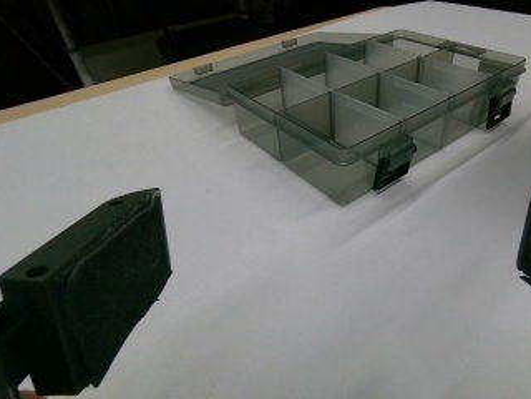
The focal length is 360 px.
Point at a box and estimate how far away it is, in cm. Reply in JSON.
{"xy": [344, 178], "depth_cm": 21.1}
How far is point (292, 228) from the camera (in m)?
0.206
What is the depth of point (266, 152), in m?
0.269
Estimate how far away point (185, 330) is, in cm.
16.0
